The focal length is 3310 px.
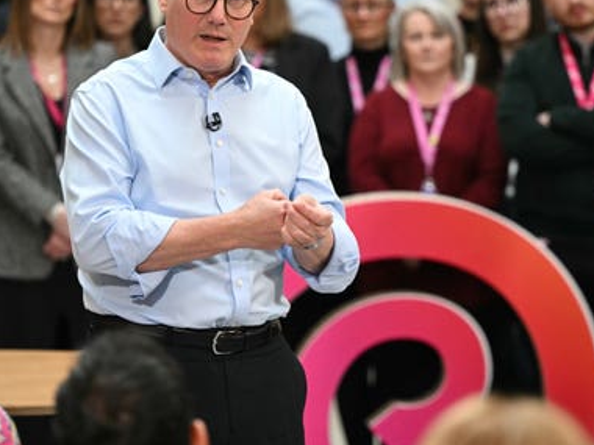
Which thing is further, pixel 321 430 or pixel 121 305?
pixel 321 430

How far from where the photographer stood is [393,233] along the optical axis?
1022 centimetres

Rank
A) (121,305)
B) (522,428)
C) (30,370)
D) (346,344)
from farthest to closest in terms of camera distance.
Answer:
(346,344) → (30,370) → (121,305) → (522,428)

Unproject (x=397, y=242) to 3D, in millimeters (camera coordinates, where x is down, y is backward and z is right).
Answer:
(63, -10224, 312)

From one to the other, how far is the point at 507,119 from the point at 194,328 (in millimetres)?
4656

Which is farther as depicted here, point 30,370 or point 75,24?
point 75,24

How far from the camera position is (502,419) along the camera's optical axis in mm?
3110

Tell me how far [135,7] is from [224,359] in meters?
5.79

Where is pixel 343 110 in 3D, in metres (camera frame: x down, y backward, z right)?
(-0.39, -11.36, 0.16)

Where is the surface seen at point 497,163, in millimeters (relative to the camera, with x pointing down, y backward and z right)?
(-196, -10905, 662)

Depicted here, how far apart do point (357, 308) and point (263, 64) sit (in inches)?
47.1

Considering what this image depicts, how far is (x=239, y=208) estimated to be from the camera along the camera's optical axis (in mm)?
5879

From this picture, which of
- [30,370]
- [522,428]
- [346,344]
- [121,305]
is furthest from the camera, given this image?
[346,344]

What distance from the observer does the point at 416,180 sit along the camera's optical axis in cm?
1082

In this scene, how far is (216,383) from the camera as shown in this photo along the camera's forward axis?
19.9 ft

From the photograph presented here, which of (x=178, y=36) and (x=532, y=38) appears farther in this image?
(x=532, y=38)

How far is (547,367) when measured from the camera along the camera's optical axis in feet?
33.6

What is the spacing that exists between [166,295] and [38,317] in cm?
502

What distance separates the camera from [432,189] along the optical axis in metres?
10.8

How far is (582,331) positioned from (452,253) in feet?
1.54

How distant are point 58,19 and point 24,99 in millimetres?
329

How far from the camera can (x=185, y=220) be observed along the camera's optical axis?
5917mm

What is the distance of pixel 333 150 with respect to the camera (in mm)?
11110
